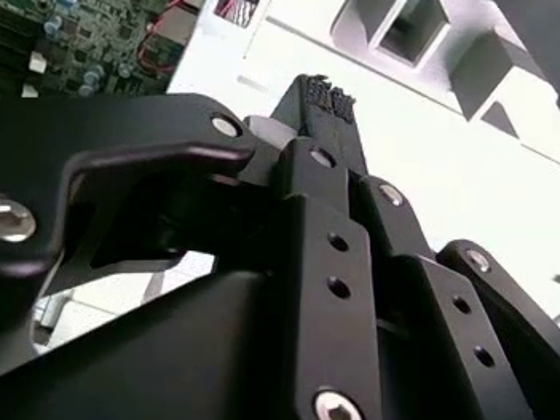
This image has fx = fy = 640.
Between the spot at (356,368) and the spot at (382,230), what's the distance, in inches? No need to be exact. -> 2 in
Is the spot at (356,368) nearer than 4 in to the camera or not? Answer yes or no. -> Yes
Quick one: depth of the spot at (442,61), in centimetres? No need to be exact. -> 36 cm
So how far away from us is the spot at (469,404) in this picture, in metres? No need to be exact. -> 0.08 m
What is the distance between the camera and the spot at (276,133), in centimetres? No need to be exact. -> 14 cm
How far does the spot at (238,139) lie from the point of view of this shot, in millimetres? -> 119 mm
